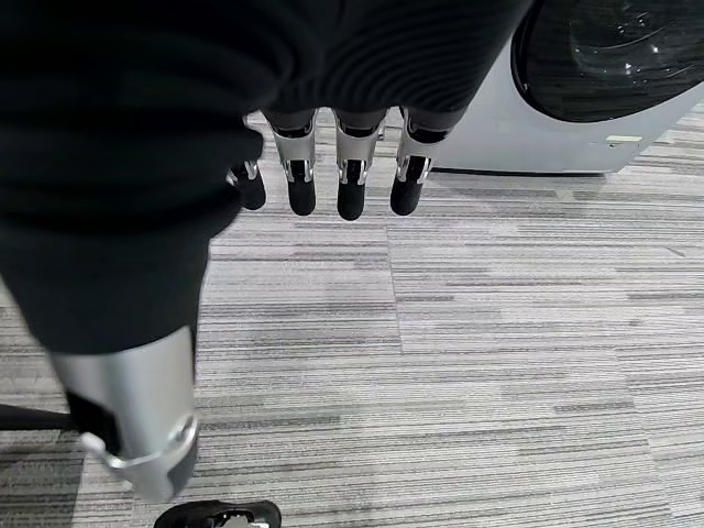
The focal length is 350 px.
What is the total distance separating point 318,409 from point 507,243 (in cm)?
56.8

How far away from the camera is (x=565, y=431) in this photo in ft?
2.096

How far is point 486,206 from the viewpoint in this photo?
84.9 cm

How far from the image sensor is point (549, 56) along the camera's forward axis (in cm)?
59.2

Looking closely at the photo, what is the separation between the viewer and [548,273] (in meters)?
0.782

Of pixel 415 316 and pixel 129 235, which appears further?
pixel 415 316

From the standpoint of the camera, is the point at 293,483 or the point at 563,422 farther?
the point at 563,422

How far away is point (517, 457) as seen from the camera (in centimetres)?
61.2

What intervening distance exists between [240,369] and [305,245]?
0.952 feet

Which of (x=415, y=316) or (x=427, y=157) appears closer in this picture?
(x=427, y=157)

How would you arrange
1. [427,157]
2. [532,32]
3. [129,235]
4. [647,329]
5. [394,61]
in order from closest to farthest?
[129,235], [394,61], [427,157], [532,32], [647,329]

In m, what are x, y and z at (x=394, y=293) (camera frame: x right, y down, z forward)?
(0.126, 0.026, 0.728)

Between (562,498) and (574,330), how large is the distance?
1.056ft

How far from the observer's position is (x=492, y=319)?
0.722 metres

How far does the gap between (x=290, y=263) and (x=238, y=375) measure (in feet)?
0.817

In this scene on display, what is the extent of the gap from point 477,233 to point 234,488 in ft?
2.334

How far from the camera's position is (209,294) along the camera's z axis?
0.691 metres

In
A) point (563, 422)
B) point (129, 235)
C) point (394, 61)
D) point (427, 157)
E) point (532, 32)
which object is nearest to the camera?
point (129, 235)

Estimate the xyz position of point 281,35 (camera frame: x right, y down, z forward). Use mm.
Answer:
(-7, -33, 48)

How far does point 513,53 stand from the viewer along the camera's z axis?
0.610 meters

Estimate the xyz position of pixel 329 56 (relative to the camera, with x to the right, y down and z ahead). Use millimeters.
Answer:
(-1, -40, 62)

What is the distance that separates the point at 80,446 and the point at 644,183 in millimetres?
1405

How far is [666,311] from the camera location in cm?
76.6
